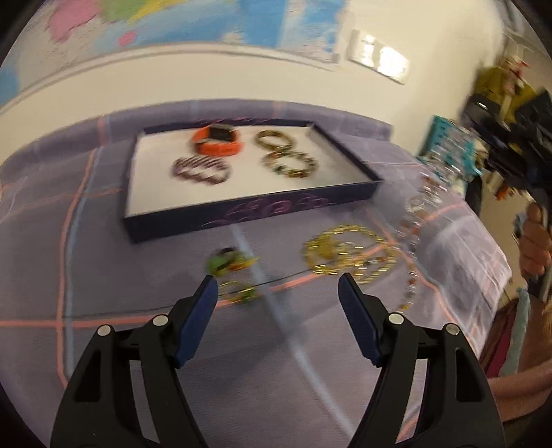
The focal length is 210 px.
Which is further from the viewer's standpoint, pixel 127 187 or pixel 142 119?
pixel 142 119

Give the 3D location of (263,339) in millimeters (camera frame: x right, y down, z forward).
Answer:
(-9, 77, 125)

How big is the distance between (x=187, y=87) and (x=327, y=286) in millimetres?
377

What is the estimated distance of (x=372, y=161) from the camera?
0.366 metres

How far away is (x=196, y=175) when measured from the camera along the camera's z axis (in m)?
0.223

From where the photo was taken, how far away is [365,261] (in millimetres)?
191

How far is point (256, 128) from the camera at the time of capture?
321 mm

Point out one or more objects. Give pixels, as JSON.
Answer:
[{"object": "yellow bead necklace", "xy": [345, 251]}, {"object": "green bracelet", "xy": [227, 261]}, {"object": "gold bangle", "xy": [272, 139]}, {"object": "purple woven bracelet", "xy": [200, 169]}, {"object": "beaded bracelet", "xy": [289, 163]}, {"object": "orange watch band", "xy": [217, 143]}]

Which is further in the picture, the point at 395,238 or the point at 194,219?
the point at 395,238

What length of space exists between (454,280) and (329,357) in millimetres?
203

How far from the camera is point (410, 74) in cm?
44.9

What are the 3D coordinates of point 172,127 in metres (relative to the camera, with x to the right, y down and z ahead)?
(-0.153, -0.138, 0.259)

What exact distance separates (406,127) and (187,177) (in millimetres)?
769

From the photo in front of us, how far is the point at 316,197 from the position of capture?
0.218 m

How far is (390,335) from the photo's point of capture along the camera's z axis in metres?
0.065

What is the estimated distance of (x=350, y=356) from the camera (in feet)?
0.406

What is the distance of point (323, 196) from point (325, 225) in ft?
0.101

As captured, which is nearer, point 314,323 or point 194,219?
point 314,323
